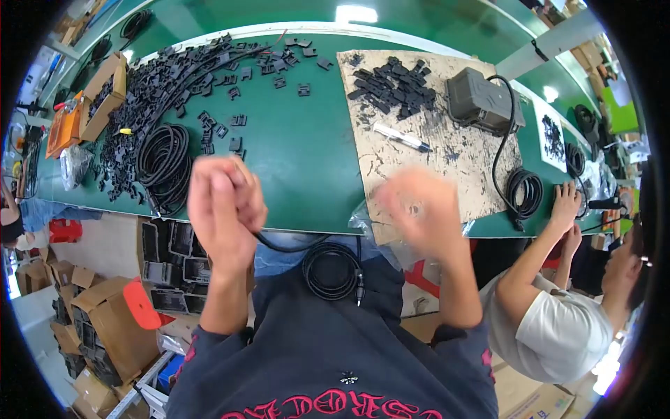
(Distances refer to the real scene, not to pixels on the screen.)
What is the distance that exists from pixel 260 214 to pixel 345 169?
189mm

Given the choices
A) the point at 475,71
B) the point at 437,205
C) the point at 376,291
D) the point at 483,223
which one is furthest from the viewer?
the point at 376,291

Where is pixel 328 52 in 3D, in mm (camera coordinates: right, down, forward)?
(-2, -311, 342)

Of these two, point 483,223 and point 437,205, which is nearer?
point 437,205

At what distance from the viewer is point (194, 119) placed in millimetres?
335

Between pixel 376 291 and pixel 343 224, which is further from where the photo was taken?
pixel 376 291

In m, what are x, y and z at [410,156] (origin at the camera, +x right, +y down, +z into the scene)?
(0.144, -0.094, 0.356)

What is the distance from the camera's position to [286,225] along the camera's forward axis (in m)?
0.355

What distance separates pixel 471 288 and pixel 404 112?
1.058ft

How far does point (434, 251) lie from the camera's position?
0.224 meters

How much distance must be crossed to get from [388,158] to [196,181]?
0.299 metres

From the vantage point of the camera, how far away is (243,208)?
192mm

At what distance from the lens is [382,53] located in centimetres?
34.3

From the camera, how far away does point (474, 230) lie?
366 millimetres

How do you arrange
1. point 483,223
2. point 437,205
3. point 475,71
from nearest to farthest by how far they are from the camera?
point 437,205 → point 475,71 → point 483,223

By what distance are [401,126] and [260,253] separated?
433 millimetres

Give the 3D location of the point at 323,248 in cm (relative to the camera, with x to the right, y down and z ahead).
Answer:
(-1.5, 8.7, 47.6)

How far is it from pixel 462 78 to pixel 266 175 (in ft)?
1.344

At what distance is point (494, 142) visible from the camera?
1.188 feet

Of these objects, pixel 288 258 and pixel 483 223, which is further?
pixel 288 258

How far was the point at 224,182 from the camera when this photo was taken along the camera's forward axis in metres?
0.152

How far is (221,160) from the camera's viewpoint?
0.505 ft

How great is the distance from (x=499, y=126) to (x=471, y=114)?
109 millimetres
